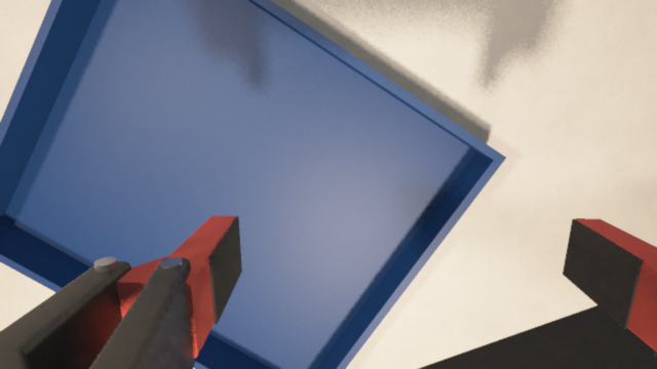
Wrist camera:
Depth estimate for the tray at x=231, y=139, please. Answer in millimetres. -> Depth: 249 mm.
How far away from the viewer does the spot at pixel x=314, y=127 sit? Answer in millimetres. -> Approximately 245 mm.
Tell me the distance between the tray at x=231, y=139 and the spot at pixel x=476, y=237. Answer in millimetres. -> 172 mm
The spot at pixel x=471, y=249 is how far from the camera? Answer in millimetres. -> 264 mm, roughly.
i need the depth for the spot at pixel x=89, y=108
Answer in millimetres. -> 247 mm.
Depth reading at the spot at pixel x=476, y=237? Answer in millimetres. -> I'd say 262 mm.
How far is the spot at pixel x=113, y=210 from me, looking through this camera? Answer in millimetres. -> Maybe 263 mm.
Give me the range from the camera to the spot at pixel x=154, y=34. Answer in millimetres. -> Roughly 235 mm from the viewpoint.
